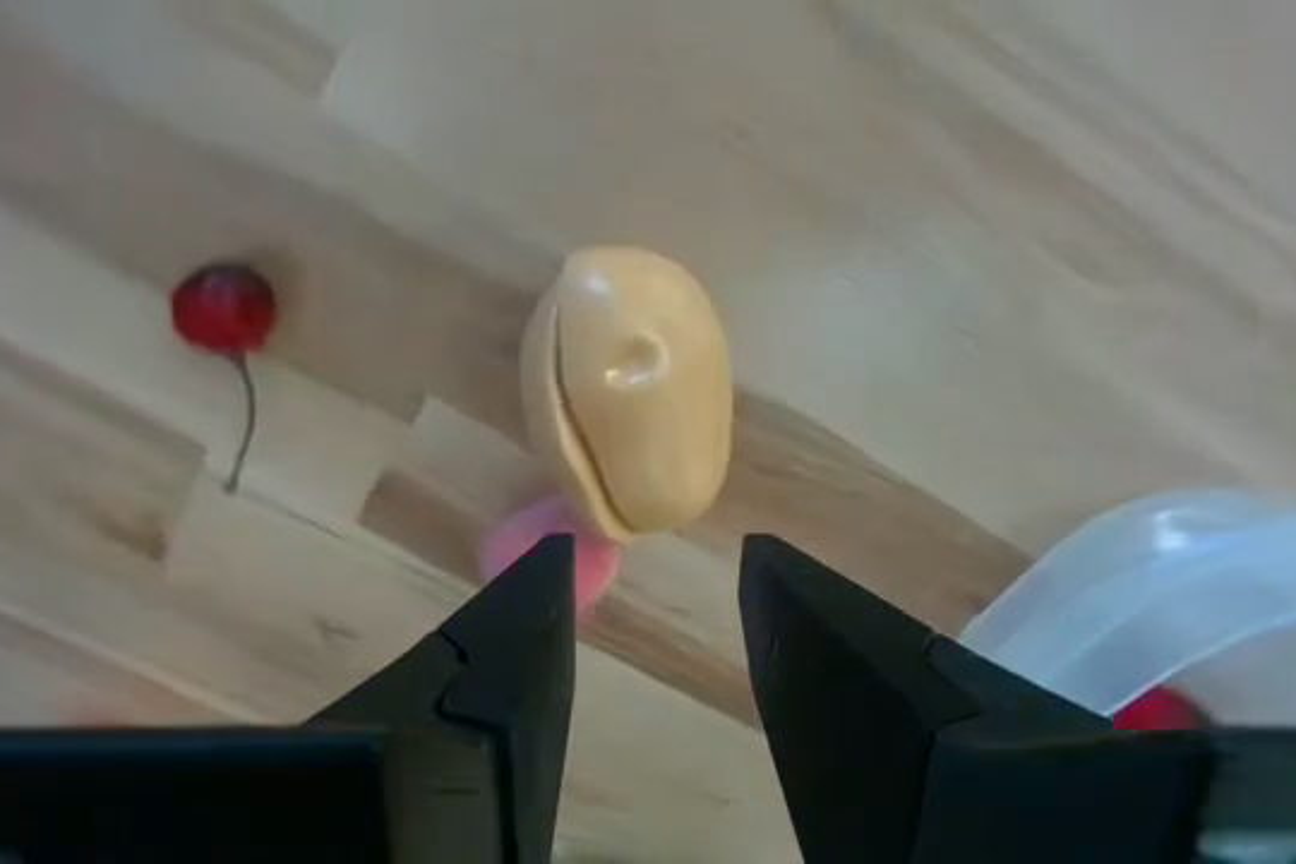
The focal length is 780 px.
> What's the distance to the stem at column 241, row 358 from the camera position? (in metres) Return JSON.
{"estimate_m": 0.182}
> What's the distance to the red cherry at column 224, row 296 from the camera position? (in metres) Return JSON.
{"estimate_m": 0.161}
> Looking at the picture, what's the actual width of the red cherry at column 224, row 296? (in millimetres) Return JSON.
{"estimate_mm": 20}
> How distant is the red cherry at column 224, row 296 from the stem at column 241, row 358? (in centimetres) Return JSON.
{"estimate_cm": 2.4}
